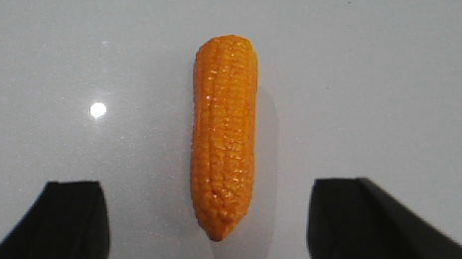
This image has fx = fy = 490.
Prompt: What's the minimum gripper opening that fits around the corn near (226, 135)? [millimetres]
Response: about 38mm

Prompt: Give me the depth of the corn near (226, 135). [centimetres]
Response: about 29.3cm

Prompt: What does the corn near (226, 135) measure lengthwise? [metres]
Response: about 0.133m

